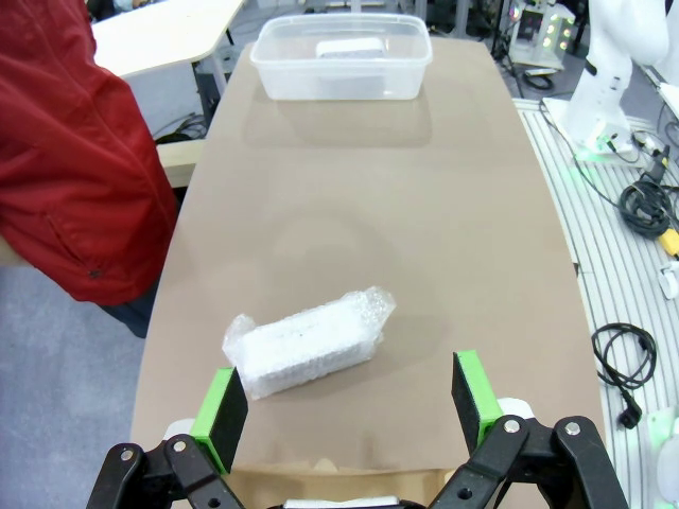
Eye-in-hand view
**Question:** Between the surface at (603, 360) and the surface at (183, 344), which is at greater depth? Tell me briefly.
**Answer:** That's the surface at (603, 360).

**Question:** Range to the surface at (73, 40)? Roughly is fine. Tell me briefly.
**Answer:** Roughly 394 millimeters from the viewpoint.

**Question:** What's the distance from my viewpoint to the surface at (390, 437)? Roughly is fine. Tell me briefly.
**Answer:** Estimated at 400 millimeters.

